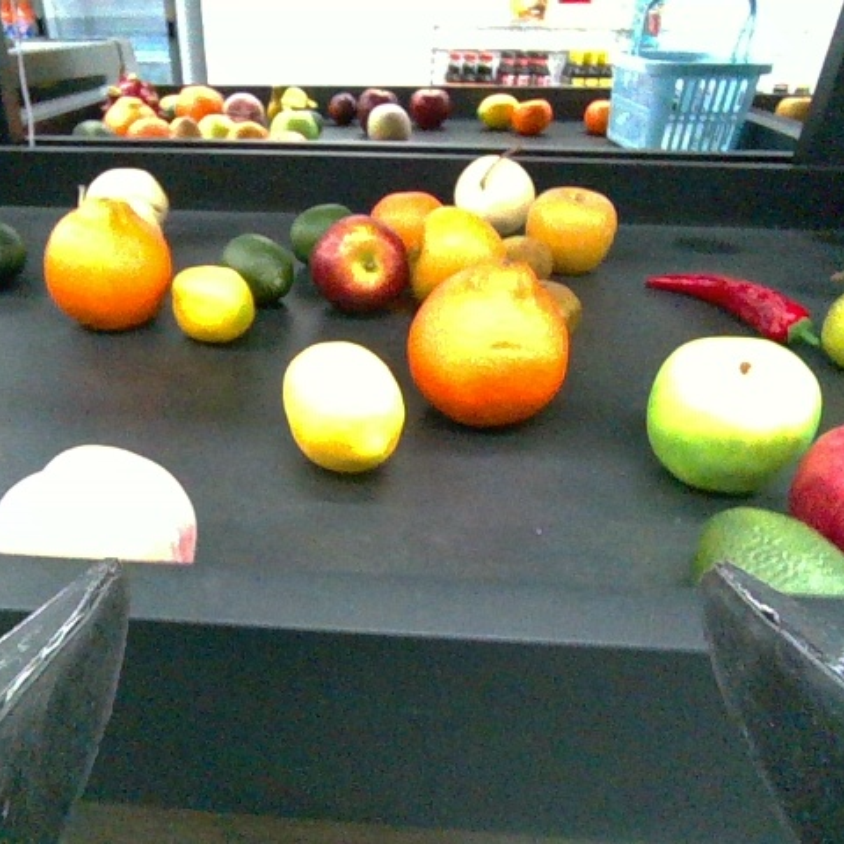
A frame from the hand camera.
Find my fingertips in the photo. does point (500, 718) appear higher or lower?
Point (500, 718) is lower in the photo.
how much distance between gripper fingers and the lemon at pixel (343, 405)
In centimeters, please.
My estimate: 26.9cm.
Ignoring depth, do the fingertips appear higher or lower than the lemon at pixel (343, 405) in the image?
The fingertips are lower in the image.
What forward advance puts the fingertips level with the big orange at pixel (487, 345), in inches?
Something like 11.6in.
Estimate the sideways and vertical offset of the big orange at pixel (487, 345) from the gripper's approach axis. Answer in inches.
Move the gripper 2.7in to the right and 3.5in down.
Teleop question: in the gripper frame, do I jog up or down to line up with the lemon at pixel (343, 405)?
To aim directly at the lemon at pixel (343, 405), the end effector must shift, in its own frame, down.
